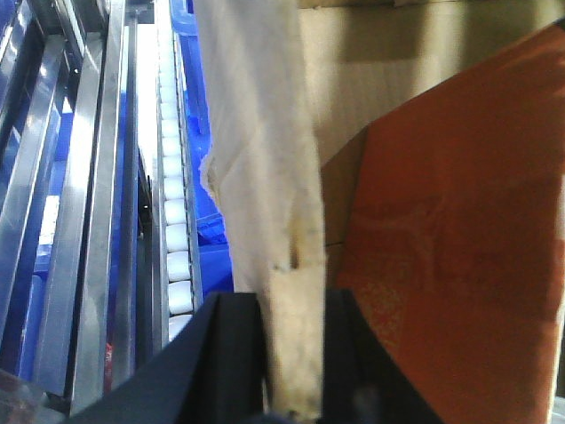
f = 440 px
**Question:** Can you tell how far the white roller track near (173, 204) is from the camera? Give it in inches. Round it. Leave out the unit.
**Answer:** 19

**Question:** Can you tell how far the surface at (307, 159) is from the camera? Give it in inches. Round it. Leave out the unit.
**Answer:** 3

**Question:** Can you tell how far the surface at (220, 349) is from the camera? Give it in inches. Round it. Leave out the unit.
**Answer:** 3

**Question:** Can you tell how far the surface at (373, 62) is from the camera? Give it in inches. Round it. Leave out the unit.
**Answer:** 12

**Question:** Can you tell how far the surface at (302, 23) is from the camera? Give it in inches. Round it. Leave out the unit.
**Answer:** 12

